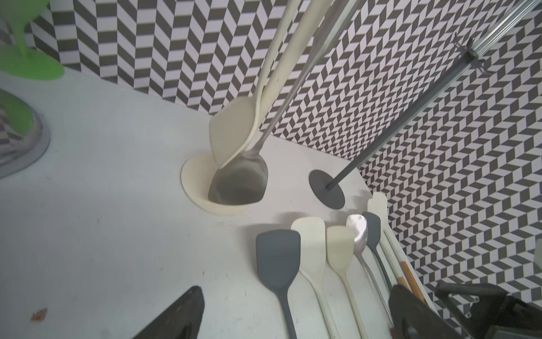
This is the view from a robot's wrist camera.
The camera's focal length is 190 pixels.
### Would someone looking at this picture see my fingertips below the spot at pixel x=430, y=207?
yes

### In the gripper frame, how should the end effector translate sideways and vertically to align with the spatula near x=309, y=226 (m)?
0.052 right and 0.177 down

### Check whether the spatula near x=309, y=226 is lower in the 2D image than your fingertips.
no

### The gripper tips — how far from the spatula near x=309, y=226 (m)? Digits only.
0.315

